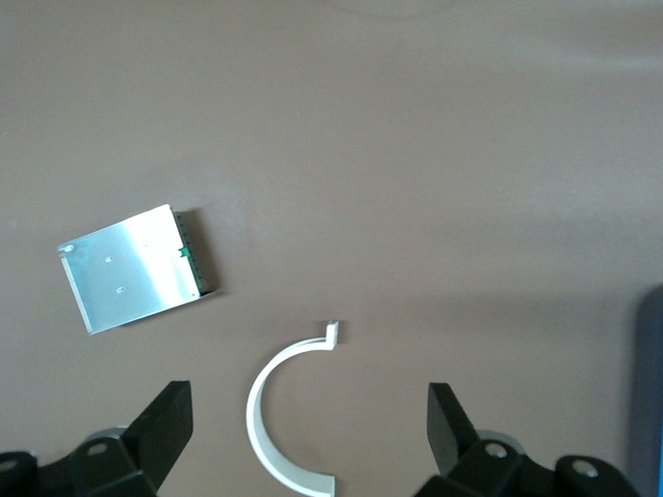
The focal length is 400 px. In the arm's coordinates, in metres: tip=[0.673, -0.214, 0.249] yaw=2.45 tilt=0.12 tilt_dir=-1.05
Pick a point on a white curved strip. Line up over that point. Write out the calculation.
White curved strip: at (280, 470)
Spot straight below the gripper: (353, 301)
Error right in the image ≈ -0.079 m
Error up in the image ≈ -0.176 m
Image right, in the arm's axes = (cos(yaw), sin(yaw)) = (cos(2.45), sin(2.45)) = (-0.770, 0.638)
Image up, in the arm's axes = (-sin(yaw), cos(yaw)) = (-0.638, -0.770)
Move = error right × image right + error up × image up = -0.079 × (-0.770, 0.638) + (-0.176) × (-0.638, -0.770) = (0.173, 0.085) m
Target = tip + move = (0.673, -0.214) + (0.173, 0.085) = (0.846, -0.129) m
Length of the move = √(0.173² + 0.085²) = 0.193 m
Lined up to begin with (within 0.02 m)? 0.193 ≥ 0.02, so no
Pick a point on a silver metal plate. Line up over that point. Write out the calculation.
Silver metal plate: at (130, 269)
Spot straight below the gripper: (353, 301)
Error right in the image ≈ -0.222 m
Error up in the image ≈ 0.039 m
Image right, in the arm's axes = (cos(yaw), sin(yaw)) = (cos(2.45), sin(2.45)) = (-0.770, 0.638)
Image up, in the arm's axes = (-sin(yaw), cos(yaw)) = (-0.638, -0.770)
Move = error right × image right + error up × image up = -0.222 × (-0.770, 0.638) + 0.039 × (-0.638, -0.770) = (0.146, -0.172) m
Target = tip + move = (0.673, -0.214) + (0.146, -0.172) = (0.819, -0.386) m
Length of the move = √(0.146² + (-0.172)²) = 0.226 m
Lined up to begin with (within 0.02 m)? 0.226 ≥ 0.02, so no
